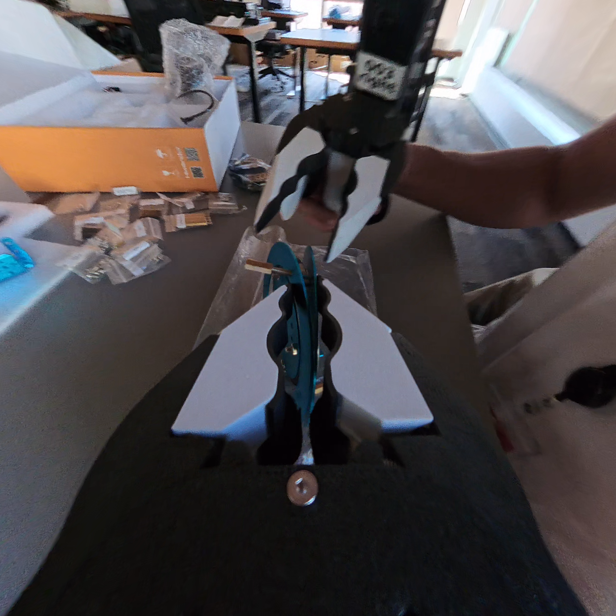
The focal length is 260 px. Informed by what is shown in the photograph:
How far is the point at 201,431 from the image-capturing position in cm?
6.3

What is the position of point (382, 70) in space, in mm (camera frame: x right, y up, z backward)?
(57, 181, -197)

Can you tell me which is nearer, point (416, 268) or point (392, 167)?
point (392, 167)

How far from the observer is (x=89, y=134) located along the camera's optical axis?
13.12 inches

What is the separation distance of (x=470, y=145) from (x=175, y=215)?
133.17 inches

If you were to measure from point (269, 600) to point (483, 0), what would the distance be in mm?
6188

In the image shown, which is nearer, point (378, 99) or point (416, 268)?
point (378, 99)

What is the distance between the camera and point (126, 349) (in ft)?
0.765

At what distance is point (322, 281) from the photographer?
0.127 meters

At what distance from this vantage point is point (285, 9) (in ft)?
10.866

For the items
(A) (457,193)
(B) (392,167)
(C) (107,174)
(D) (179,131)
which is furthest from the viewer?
(C) (107,174)

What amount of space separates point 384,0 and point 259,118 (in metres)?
2.825

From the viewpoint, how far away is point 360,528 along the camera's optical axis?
1.75 inches

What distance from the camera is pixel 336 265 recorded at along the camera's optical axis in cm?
31.7

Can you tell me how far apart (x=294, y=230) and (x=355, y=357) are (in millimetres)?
303

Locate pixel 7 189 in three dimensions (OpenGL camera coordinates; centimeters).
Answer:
(-45.0, 17.7, -38.7)

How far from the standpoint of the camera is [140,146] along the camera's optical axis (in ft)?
1.139

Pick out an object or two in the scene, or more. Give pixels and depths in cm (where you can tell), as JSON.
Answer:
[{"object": "short brass post", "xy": [258, 265], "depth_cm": 14.6}, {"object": "blue metal disc assembly", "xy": [293, 320]}]
